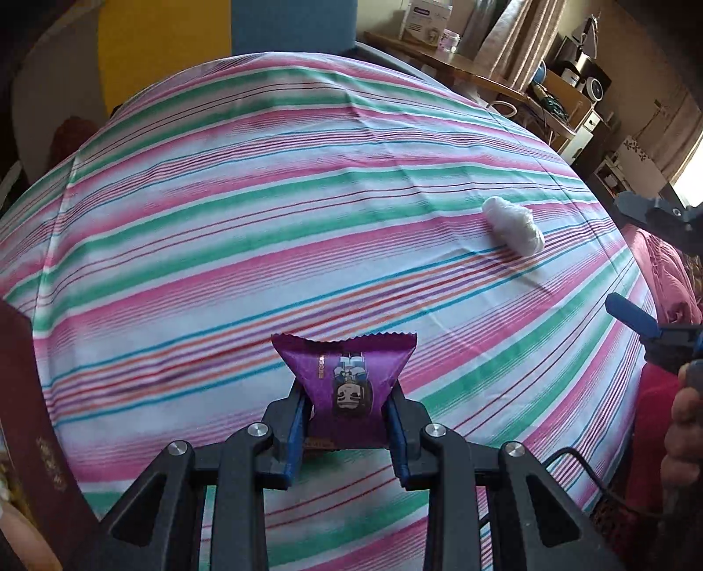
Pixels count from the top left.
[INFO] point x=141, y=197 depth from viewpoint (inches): 6.5
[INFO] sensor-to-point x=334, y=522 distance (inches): 4.1
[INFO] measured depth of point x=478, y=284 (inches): 7.2
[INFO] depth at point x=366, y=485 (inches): 4.5
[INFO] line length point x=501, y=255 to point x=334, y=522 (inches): 9.1
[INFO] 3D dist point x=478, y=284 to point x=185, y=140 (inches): 11.9
